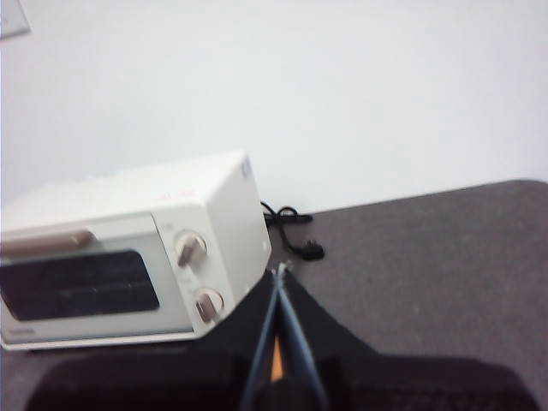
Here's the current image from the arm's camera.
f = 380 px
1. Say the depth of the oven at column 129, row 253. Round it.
Looks like 45 centimetres.
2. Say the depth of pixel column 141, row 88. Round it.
Looks like 77 centimetres.
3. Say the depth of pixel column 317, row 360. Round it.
Looks like 7 centimetres.
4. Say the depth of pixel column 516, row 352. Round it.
Looks like 39 centimetres.
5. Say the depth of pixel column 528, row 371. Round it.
Looks like 36 centimetres.
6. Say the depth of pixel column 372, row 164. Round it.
Looks like 79 centimetres.
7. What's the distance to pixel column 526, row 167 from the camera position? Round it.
Depth: 76 centimetres.
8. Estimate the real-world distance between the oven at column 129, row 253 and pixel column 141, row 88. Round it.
The distance is about 44 centimetres.
